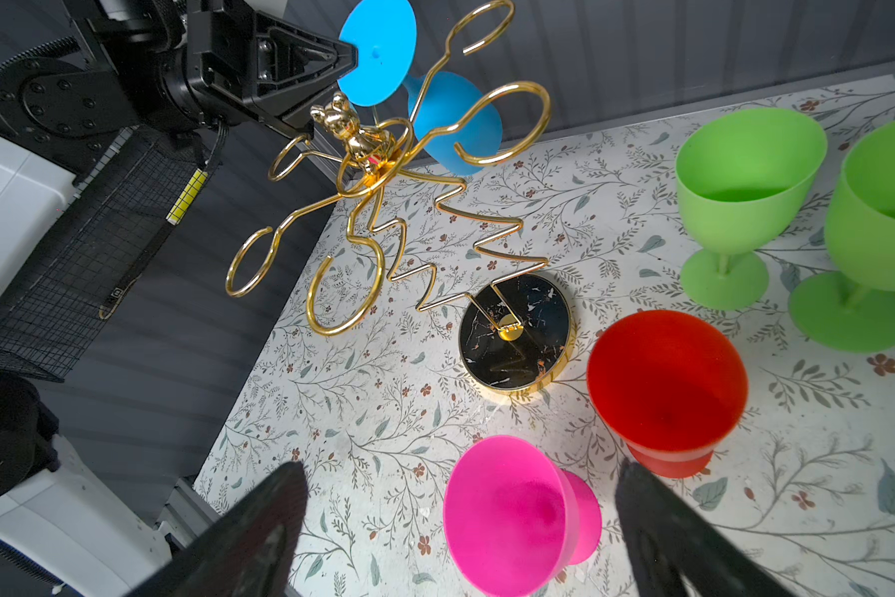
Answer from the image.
Input: In which direction and by how much should the end effector translate sideways to align with the rack at 511,337?
Output: right 5.6cm
Input: Ignoring left-right and up-down, how far ahead of the fingers along the gripper's axis is the rack at 511,337?
Output: around 29.7cm
